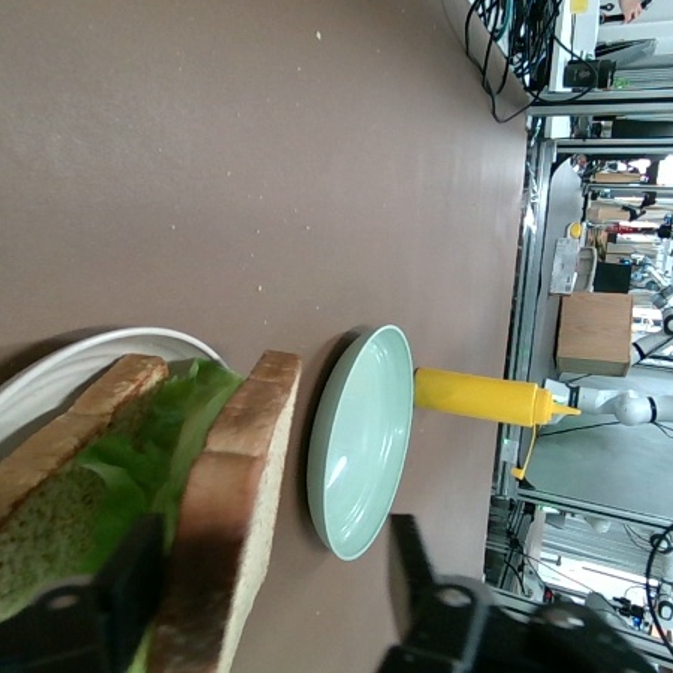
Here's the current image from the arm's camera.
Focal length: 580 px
[request] how far till the fingertips are even with the blue plate near column 362, row 419
Use inches.
[reply] about 14.2 in
[request] For the blue plate near column 362, row 419, what's the left/right correction for the gripper? Use inches.
[reply] 2.2 in right
